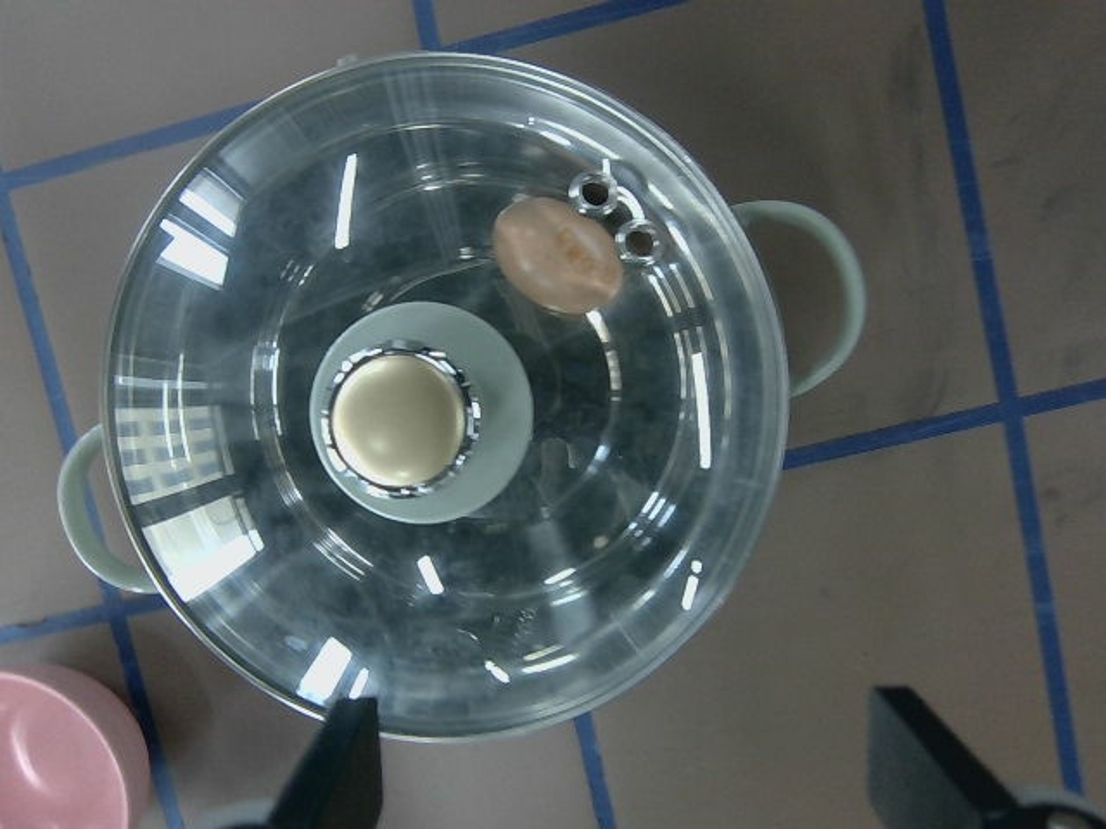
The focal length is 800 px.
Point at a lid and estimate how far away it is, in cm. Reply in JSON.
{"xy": [446, 380], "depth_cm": 21.1}
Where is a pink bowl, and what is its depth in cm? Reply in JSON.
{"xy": [75, 760], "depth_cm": 43.0}
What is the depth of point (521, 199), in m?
0.319
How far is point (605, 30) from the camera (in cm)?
38.8
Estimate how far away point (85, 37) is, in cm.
40.5
